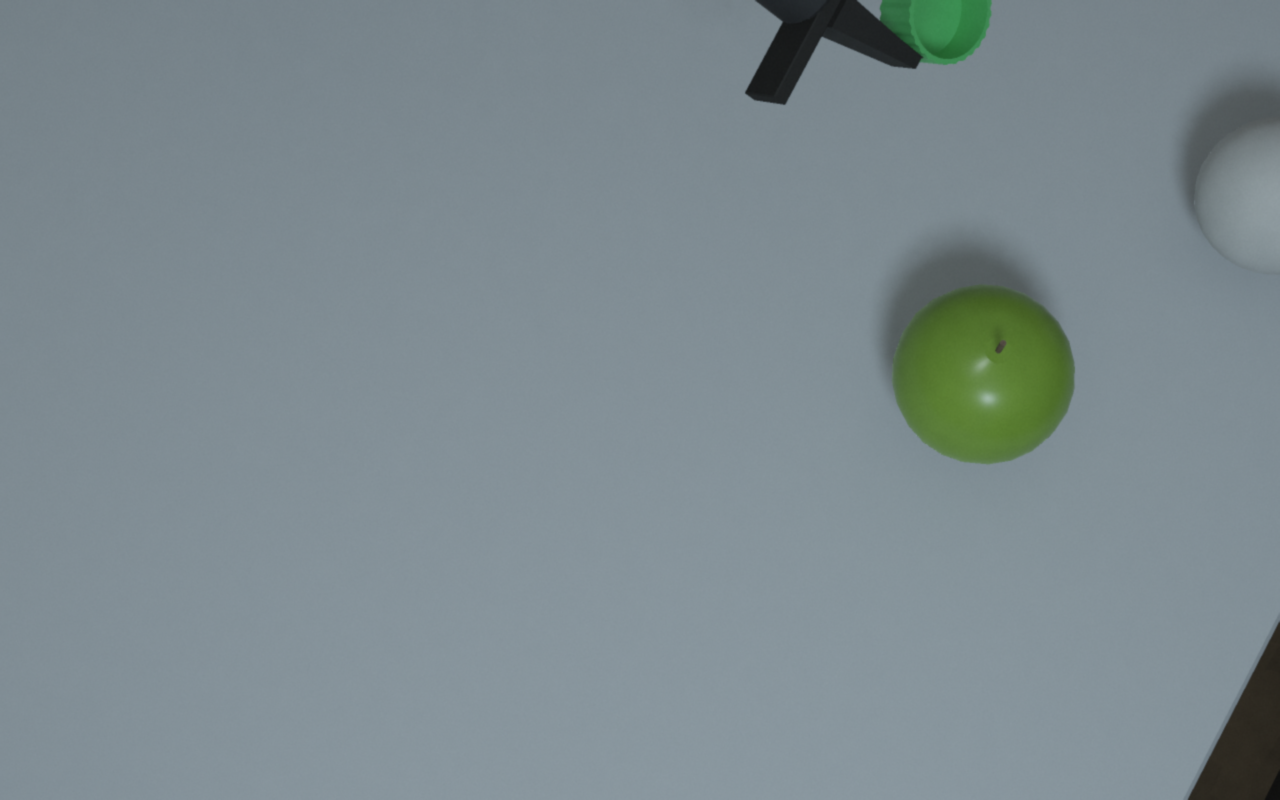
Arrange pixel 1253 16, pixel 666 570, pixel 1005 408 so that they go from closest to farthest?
pixel 1005 408 → pixel 666 570 → pixel 1253 16

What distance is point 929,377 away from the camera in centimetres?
70.5

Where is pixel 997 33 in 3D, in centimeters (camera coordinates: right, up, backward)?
(16.4, 16.8, -80.9)

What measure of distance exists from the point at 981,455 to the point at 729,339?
0.124 meters

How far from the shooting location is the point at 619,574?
744 millimetres

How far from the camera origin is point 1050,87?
0.801 m

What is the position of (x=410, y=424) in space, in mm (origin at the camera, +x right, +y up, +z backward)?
(-99, -11, -762)

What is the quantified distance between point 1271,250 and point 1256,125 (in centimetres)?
5.4

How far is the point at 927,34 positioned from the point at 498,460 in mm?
253

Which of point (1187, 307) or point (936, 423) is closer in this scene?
point (936, 423)

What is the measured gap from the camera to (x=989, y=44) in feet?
2.649

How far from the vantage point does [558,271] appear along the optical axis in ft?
2.559

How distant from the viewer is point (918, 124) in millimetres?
797

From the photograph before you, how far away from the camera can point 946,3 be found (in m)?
0.669

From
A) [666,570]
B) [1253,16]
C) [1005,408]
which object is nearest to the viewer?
[1005,408]

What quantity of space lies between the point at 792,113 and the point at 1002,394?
0.180 metres

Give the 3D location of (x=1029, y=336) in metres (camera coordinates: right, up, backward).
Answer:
(0.155, 0.025, -0.701)

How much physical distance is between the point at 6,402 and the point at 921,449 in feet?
1.301

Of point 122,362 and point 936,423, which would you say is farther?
point 122,362

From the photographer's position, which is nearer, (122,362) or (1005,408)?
(1005,408)

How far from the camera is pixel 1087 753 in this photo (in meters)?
0.723

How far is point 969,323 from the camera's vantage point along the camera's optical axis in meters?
0.703

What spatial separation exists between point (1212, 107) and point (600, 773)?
15.89 inches
